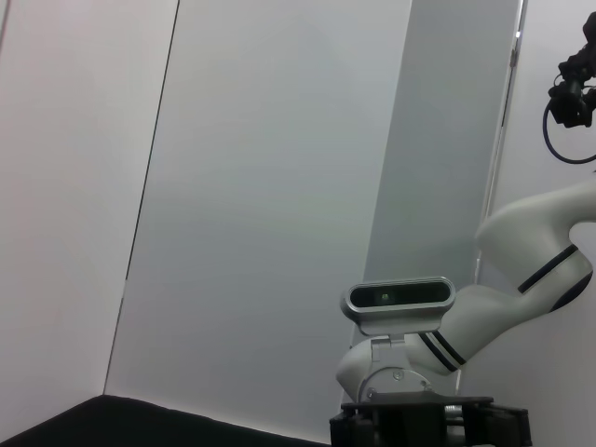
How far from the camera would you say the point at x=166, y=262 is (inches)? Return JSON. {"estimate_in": 37.9}
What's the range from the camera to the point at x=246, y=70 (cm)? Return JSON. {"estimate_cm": 97.8}
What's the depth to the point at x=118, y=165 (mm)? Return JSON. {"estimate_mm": 881}
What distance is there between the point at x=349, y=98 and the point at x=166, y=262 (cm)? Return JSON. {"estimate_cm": 41.8}
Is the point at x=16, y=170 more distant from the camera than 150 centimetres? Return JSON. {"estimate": false}
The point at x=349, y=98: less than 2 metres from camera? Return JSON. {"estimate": true}
